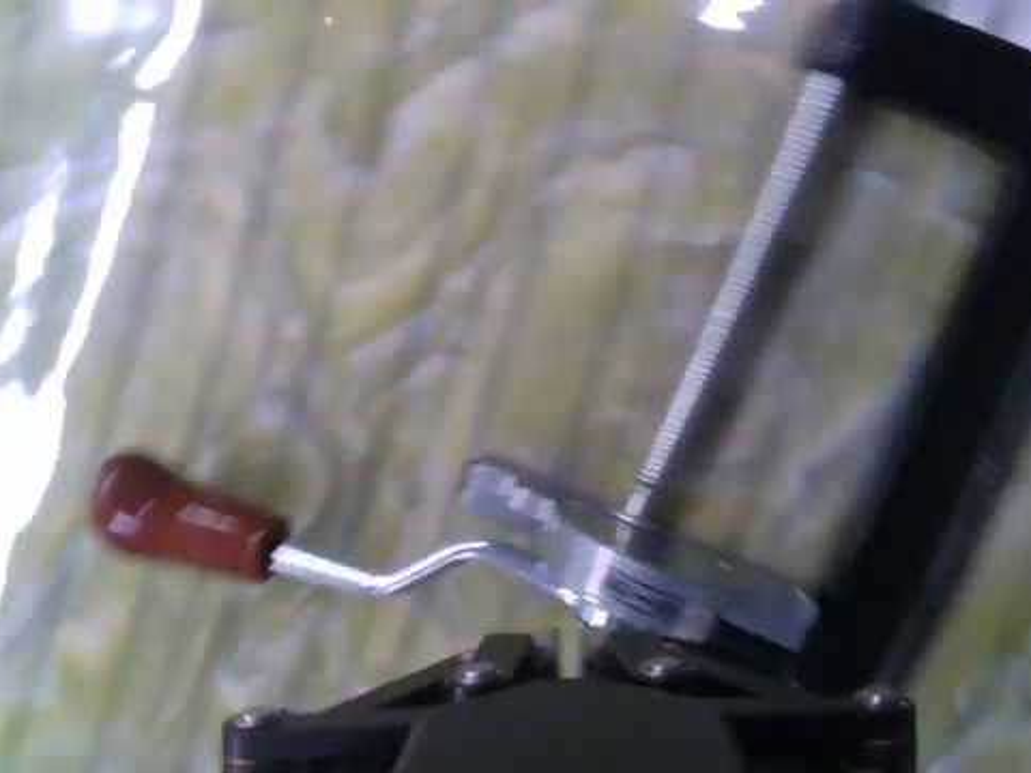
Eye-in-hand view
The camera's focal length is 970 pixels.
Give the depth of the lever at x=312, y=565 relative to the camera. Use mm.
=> 397 millimetres
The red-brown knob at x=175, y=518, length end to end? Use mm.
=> 73 millimetres
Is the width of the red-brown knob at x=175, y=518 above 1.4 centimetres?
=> yes
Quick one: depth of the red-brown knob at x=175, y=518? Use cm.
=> 38.3 centimetres
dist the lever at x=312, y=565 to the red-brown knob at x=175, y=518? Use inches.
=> 2.2 inches
